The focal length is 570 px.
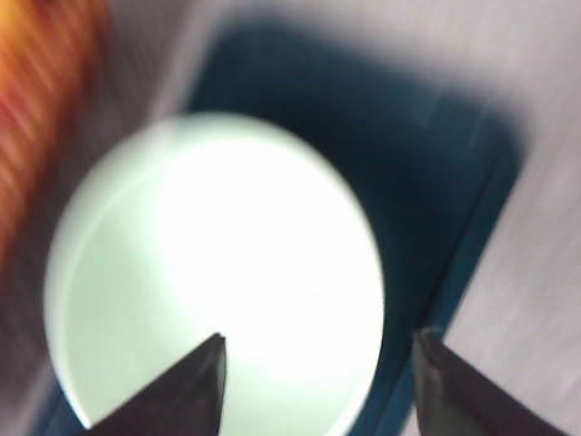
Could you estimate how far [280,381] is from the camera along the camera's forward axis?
9.30 inches

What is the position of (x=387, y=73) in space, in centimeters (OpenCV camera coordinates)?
(4.3, -6.4, 25.2)

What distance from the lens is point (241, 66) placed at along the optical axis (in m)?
0.269

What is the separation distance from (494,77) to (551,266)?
8.4cm

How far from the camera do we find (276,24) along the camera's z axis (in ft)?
0.871

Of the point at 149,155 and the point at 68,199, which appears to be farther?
the point at 68,199

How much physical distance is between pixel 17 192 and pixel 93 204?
7.7cm

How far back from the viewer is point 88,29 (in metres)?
0.274

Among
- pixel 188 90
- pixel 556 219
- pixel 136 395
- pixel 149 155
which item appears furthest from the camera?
pixel 188 90

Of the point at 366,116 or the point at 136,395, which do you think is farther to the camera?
the point at 366,116

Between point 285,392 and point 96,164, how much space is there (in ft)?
0.482

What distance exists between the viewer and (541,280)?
23.5cm

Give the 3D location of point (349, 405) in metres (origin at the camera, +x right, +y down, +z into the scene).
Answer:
(0.020, 0.063, 0.193)

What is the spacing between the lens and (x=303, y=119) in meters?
0.260

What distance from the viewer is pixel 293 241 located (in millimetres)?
238

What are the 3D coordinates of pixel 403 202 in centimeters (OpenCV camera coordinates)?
(5.0, -0.7, 24.8)

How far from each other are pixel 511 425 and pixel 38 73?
0.747 feet

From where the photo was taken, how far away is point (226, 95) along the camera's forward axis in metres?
0.270

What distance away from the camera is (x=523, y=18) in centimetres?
24.0

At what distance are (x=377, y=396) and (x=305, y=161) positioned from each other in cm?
11.4

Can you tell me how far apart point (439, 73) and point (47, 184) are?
0.650 feet

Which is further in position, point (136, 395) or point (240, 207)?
point (240, 207)

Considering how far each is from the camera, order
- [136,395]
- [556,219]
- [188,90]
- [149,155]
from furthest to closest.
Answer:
1. [188,90]
2. [556,219]
3. [149,155]
4. [136,395]
